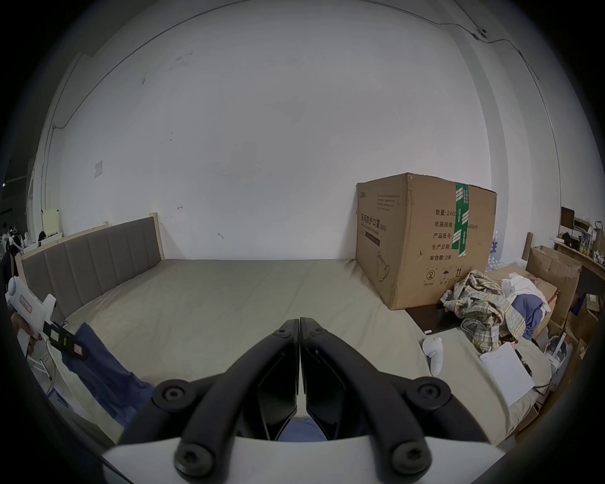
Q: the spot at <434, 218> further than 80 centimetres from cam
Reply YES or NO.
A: NO.
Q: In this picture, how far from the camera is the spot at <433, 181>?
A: 47.8 centimetres.
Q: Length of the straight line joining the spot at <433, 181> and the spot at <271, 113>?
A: 102.0 centimetres.
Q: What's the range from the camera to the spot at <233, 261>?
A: 115.9 centimetres.
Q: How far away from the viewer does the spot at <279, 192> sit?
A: 109.3 centimetres.
